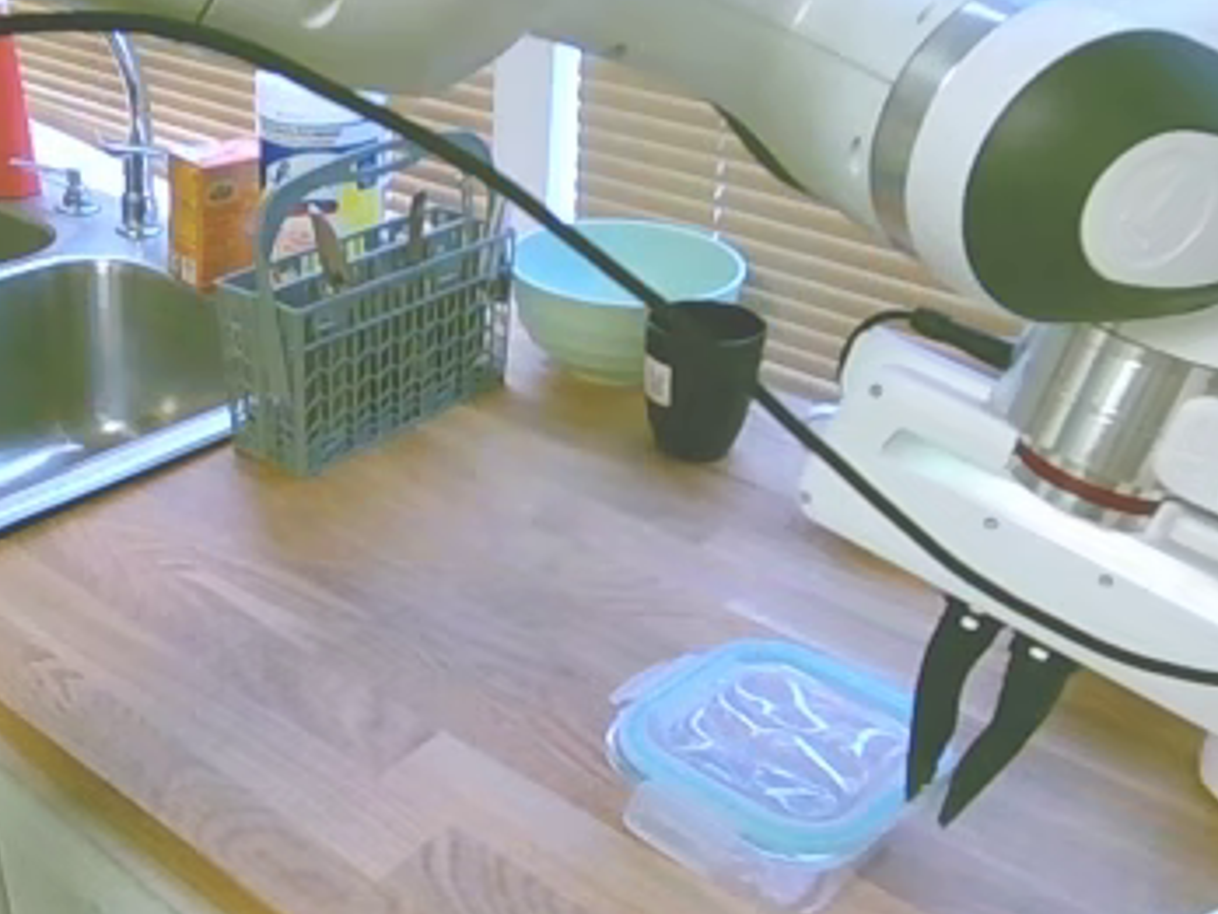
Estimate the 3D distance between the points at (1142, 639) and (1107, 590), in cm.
2.0
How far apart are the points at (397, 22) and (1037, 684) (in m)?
0.372
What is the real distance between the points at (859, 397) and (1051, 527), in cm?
8.5
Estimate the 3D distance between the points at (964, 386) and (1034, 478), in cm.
4.2
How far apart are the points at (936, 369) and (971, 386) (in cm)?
1.5
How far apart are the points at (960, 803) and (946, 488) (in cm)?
13.3
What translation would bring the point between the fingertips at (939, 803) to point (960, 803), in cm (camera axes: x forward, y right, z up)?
-1.8, 0.2, 0.4
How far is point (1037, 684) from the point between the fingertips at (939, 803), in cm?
7.8
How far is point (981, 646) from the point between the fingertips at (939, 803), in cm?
8.1
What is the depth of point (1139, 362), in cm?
44.3
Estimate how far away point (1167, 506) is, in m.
0.471
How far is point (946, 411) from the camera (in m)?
0.515
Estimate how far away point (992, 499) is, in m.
0.514
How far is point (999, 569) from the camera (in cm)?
51.6
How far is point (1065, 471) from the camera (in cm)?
48.1
